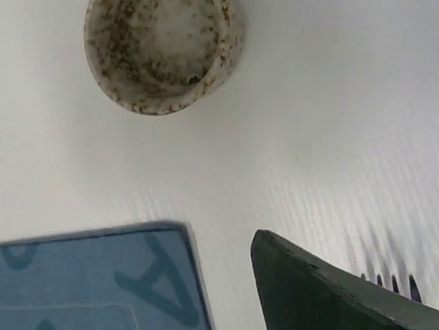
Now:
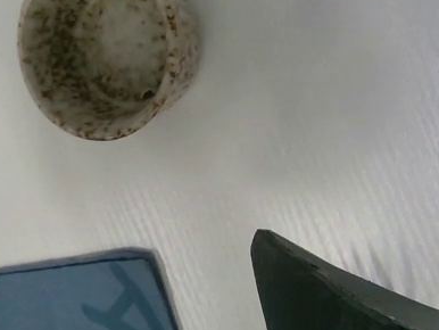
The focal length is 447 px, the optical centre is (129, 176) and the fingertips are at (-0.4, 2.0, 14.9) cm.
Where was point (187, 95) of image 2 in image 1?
[228, 81]
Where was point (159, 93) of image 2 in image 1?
[209, 75]
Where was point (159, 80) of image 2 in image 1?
[207, 66]
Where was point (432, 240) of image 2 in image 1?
out of view
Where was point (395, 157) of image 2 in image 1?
[412, 143]
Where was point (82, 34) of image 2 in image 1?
[137, 24]
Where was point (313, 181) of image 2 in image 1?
[338, 163]
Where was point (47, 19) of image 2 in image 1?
[110, 8]
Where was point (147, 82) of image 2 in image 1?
[193, 68]
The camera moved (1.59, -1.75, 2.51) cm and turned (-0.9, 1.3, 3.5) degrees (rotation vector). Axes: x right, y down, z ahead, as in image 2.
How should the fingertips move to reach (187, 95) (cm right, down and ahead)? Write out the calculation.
Match in image 1: (228, 81)
Lens distortion: small
With the camera's turn undone = (228, 81) rotated by (0.9, -1.3, -3.5) degrees = (212, 69)
Parallax in y = 69 - 95 = -26 px
Pixels from centre = 69 - 176 = -107 px
Depth = (focal length · move down - pixels from centre · move ahead) / parallax = (447 · (-1.75) - (-107) · 2.51) / (-26) = (-782.25 - (-268.57)) / (-26) = -513.68 / (-26) = 19.8 cm
Right of the camera = (x - centre x) · depth / focal length = (187 - 129) · 19.8 / 447 = 2.6 cm
Down from the camera = (y - centre y) · depth / focal length = (95 - 176) · 19.8 / 447 = -3.6 cm
Offset = (right, down, depth) - fingertips = (2.6, -3.6, 19.8) - (-0.4, 2.0, 14.9) = (3.0, -5.6, 4.9) cm
If I closed now, would that point be between the fingertips? no
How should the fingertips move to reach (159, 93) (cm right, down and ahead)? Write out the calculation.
Match in image 1: (209, 75)
Lens distortion: small
With the camera's turn undone = (209, 75) rotated by (0.9, -1.3, -3.5) degrees = (192, 64)
Parallax in x = 192 - 159 = 33 px
Pixels from centre = 192 - 129 = 63 px
Depth = (focal length · move right - pixels from centre · move ahead) / parallax = (447 · 1.59 - 63 · 2.51) / 33 = (710.73 - 158.13) / 33 = 552.6 / 33 = 16.7 cm
Right of the camera = (x - centre x) · depth / focal length = (159 - 129) · 16.7 / 447 = 1.1 cm
Down from the camera = (y - centre y) · depth / focal length = (93 - 176) · 16.7 / 447 = -3.1 cm
Offset = (right, down, depth) - fingertips = (1.1, -3.1, 16.7) - (-0.4, 2.0, 14.9) = (1.5, -5.1, 1.8) cm
If I closed now, would that point be between the fingertips? no
